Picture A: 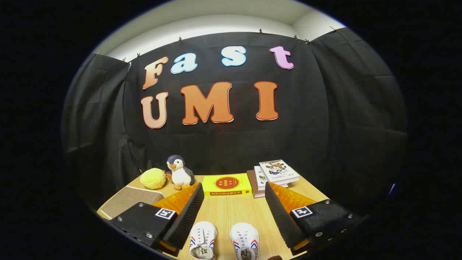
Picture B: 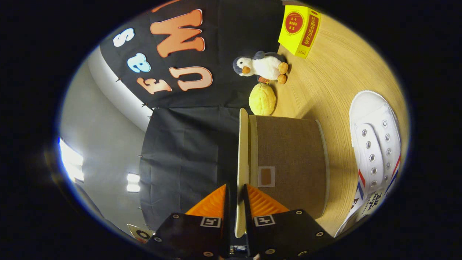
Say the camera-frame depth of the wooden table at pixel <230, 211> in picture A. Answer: Approx. 38.5 centimetres
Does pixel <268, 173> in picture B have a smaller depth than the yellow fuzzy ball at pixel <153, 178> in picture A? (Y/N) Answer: Y
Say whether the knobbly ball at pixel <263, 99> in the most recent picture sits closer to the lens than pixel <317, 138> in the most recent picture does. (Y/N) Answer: N
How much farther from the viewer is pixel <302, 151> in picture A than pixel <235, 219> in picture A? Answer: Approx. 44.8 centimetres
